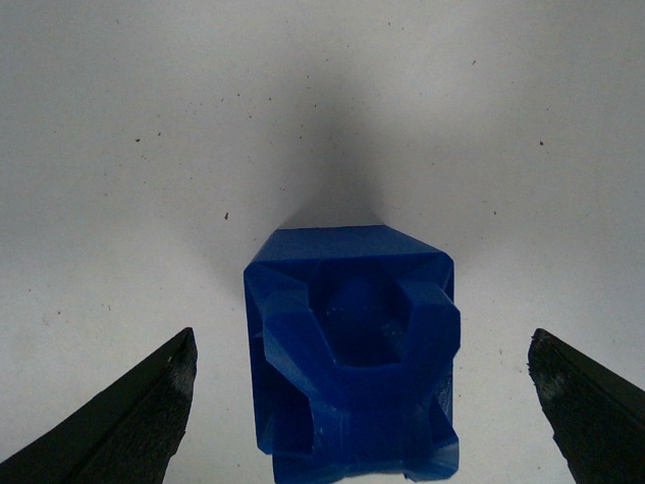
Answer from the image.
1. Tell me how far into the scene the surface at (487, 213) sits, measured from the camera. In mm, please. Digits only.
157
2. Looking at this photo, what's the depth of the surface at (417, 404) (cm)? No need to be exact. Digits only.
7
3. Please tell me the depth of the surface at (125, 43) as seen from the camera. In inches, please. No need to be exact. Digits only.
6
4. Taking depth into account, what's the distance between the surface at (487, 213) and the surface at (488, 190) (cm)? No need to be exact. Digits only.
1
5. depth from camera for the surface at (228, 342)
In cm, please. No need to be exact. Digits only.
16
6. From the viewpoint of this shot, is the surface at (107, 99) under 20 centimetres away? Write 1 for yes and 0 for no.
1
